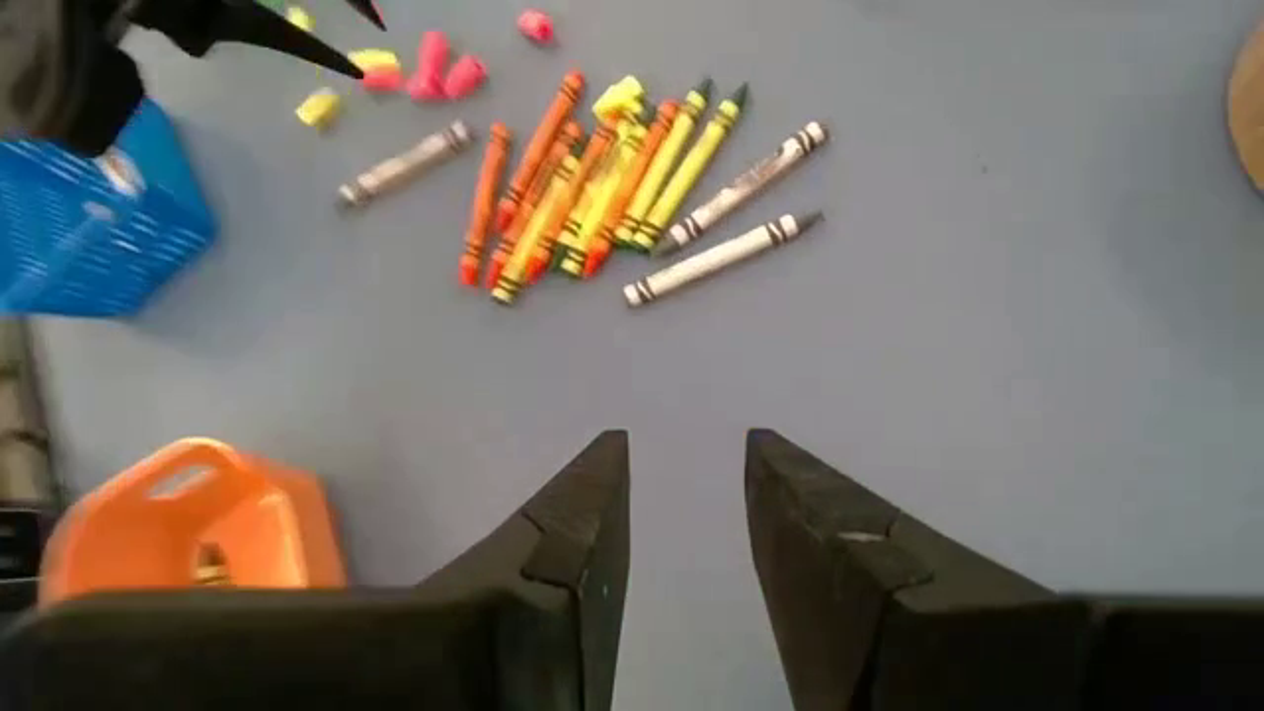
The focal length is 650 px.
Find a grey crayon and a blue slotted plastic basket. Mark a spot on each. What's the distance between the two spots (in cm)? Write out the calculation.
Grey crayon: at (800, 145), depth: about 27.5 cm
Blue slotted plastic basket: at (107, 224), depth: about 33.6 cm
Offset in the image plane: about 35.0 cm
Depth offset = 33.6 - 27.5 = 6.1 cm
Distance = sqrt(offset in the image plane^2 + depth offset^2) = sqrt(35.0^2 + 6.1^2) = 35.5 cm
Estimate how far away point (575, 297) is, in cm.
29.5
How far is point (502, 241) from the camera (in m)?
0.31
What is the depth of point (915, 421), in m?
0.23
